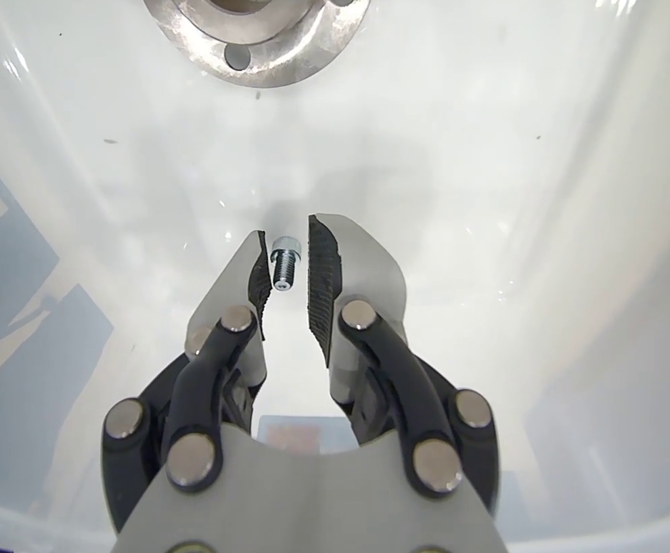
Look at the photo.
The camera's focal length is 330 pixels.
Please tell me the depth of the small silver bolt @ x=283, y=263 as seen from the camera. Report lengths in inches. 5
Please tell me the depth of point x=410, y=9 as seen from the camera. Report lengths in inches. 3
Please tell me the depth of point x=199, y=378 as seen from the camera. Report lengths in inches. 3
Please tell me the depth of point x=539, y=51 as seen from the camera. Report lengths in inches. 3
Please tell me the depth of point x=470, y=259 as seen from the camera. Report lengths in inches. 6
